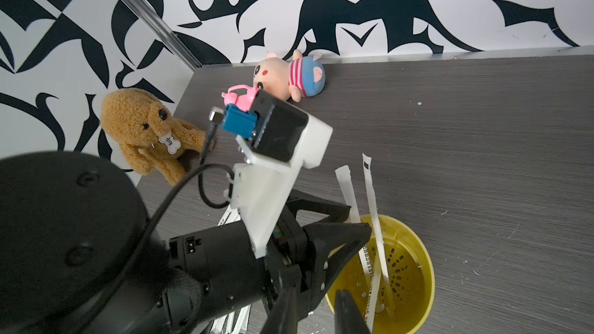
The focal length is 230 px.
Estimate the left/right move needed to align the gripper with the yellow cup.
Answer:
Right 10.3 centimeters
In the direction the gripper is pointing, how far off is the yellow cup?
Answer:
13.7 centimeters
